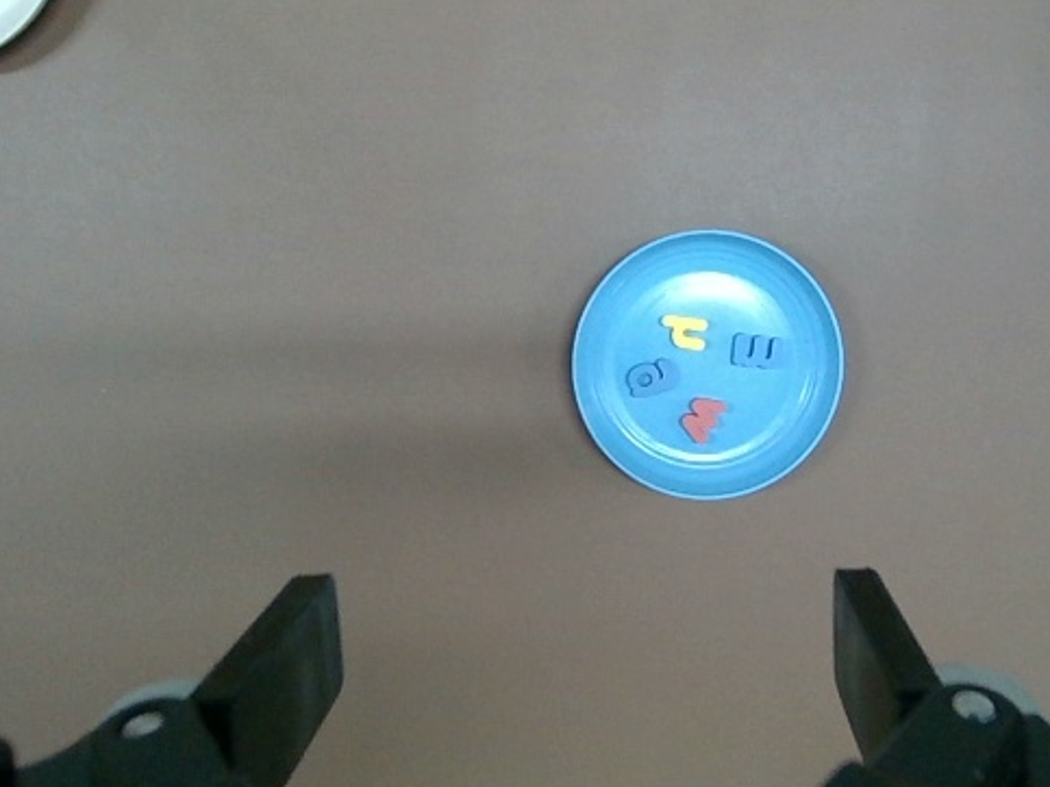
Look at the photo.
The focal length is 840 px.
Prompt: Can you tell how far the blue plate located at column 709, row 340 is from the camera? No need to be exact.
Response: 63 cm.

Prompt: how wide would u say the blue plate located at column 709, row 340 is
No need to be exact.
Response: 20 cm.

